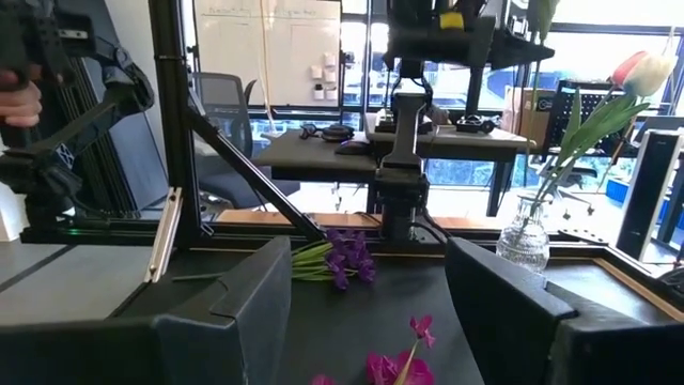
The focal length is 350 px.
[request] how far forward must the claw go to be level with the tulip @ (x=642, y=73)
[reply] The tulip @ (x=642, y=73): 30.5 centimeters.
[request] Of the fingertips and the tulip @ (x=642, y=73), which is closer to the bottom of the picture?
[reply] The fingertips are nearer the bottom of the picture than the tulip @ (x=642, y=73).
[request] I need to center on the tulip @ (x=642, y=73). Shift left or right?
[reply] right
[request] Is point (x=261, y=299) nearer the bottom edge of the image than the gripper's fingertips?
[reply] Yes.
